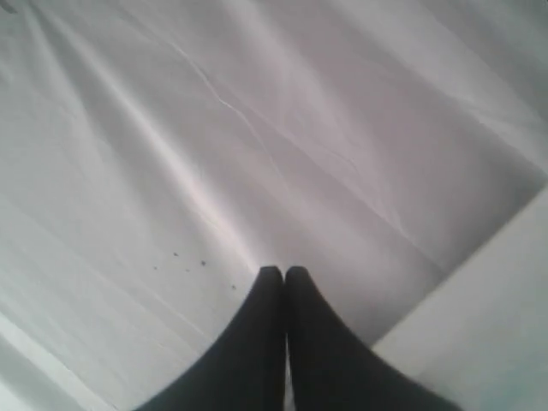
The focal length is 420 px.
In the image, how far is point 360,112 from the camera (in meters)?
0.753

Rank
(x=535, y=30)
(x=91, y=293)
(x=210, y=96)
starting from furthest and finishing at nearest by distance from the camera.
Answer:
(x=91, y=293), (x=210, y=96), (x=535, y=30)

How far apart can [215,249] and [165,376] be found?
0.339 meters

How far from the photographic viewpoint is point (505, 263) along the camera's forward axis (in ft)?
1.951

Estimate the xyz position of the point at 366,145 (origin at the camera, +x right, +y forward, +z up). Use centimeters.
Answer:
(16.8, 76.2, 7.7)

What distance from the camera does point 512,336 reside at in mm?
487

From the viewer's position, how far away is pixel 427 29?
698 mm

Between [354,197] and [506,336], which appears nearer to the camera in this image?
[506,336]

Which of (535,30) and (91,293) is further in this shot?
(91,293)

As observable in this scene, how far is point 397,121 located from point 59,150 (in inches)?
27.50

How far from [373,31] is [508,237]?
0.394 meters

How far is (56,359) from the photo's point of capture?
1031 millimetres

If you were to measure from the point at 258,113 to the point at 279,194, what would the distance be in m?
0.161

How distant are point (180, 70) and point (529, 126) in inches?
24.42

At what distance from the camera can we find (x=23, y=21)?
864mm

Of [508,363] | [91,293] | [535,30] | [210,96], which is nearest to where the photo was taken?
[508,363]

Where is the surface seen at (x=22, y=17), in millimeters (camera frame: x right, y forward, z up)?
(-503, 856, 342)

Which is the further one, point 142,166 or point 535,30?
point 142,166

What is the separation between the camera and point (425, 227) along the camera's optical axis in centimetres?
76.9

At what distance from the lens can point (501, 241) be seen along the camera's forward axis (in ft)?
2.104

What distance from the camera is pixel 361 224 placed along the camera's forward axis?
0.795 meters

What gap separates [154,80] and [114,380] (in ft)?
2.302

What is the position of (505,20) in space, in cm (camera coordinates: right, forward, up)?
(36.3, 66.4, 26.0)
